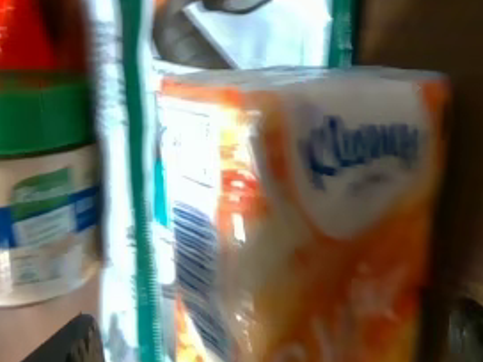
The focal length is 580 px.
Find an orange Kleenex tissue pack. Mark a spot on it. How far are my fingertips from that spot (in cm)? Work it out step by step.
Where the fingertips would meet: pixel (259, 356), depth ≈ 9.5 cm
Orange Kleenex tissue pack: pixel (304, 146), depth ≈ 8.4 cm
Ahead = object depth - fingertip depth = 8.4 - 9.5 = -1.1 cm
Right of the fingertips ≈ 0.7 cm
Down from the fingertips ≈ -3.5 cm
Distance = √(ahead² + right² + down²) = √((-1.1)² + 0.7² + (-3.5)²) = 3.7 cm
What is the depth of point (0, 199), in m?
0.203
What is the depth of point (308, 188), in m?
0.086
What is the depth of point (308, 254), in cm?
8.8
